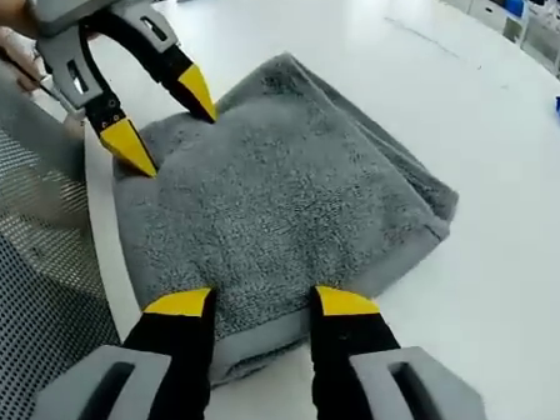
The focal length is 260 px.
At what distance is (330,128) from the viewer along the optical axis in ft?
0.52

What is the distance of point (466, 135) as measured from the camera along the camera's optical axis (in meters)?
0.22

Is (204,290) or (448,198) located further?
(448,198)

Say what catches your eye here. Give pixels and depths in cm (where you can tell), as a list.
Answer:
- towel [278,194]: 14.1 cm
- table [490,256]

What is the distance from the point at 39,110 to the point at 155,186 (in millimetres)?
174

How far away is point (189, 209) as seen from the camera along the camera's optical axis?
0.467 feet

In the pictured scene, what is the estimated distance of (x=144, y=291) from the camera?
122mm

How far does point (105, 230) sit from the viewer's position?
15.9 cm

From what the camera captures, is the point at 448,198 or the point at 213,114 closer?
the point at 448,198

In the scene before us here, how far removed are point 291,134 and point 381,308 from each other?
11.8 centimetres

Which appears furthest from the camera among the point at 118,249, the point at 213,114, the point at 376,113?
the point at 376,113

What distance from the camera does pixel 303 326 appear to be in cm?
11.4

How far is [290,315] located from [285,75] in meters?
0.16

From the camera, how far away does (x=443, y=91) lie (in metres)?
0.26

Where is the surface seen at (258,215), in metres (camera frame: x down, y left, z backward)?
(0.003, 0.011, -0.137)

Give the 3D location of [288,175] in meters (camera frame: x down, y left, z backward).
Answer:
(-0.019, -0.005, -0.145)

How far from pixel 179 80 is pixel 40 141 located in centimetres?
14.8

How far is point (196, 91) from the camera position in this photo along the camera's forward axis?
172 mm
